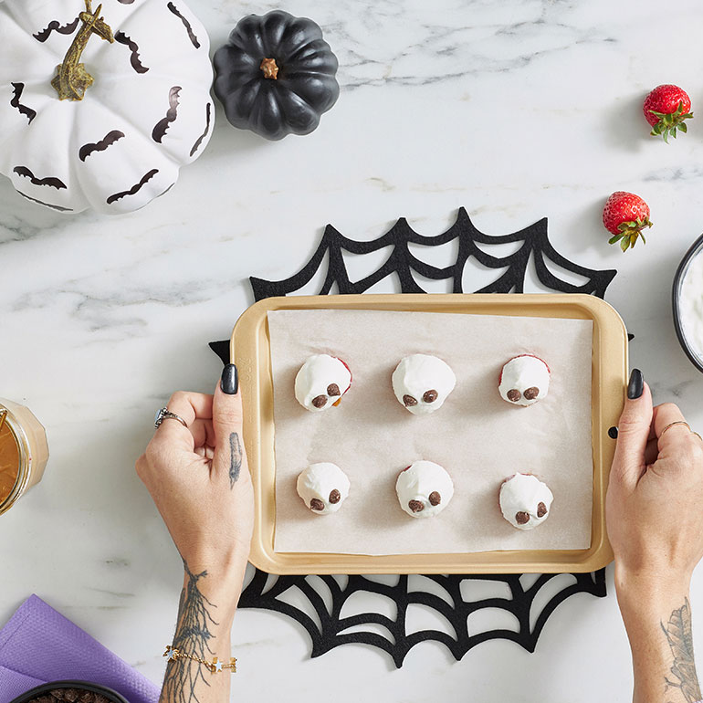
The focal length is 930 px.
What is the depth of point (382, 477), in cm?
58.0
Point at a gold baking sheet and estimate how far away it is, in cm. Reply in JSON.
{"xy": [429, 562], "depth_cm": 57.9}
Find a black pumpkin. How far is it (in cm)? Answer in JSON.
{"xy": [276, 75], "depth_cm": 53.7}
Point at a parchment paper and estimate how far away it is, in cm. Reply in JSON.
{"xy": [435, 436], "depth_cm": 57.9}
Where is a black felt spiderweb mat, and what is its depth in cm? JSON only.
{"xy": [428, 590], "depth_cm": 59.5}
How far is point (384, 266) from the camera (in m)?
0.581
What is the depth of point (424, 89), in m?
0.580
